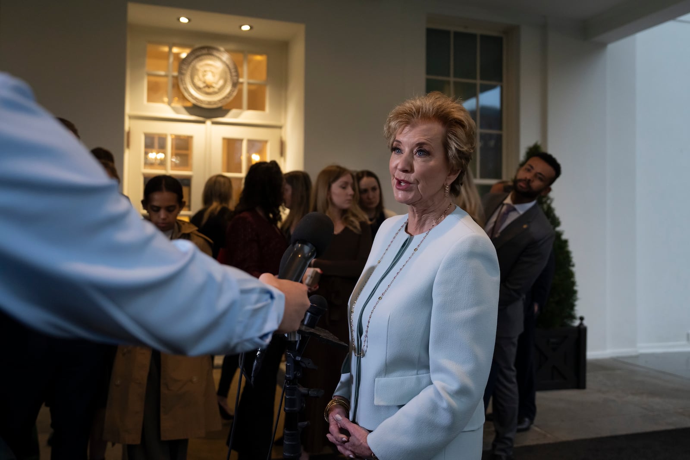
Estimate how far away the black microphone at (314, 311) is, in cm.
134.7
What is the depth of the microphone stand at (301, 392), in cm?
135.7
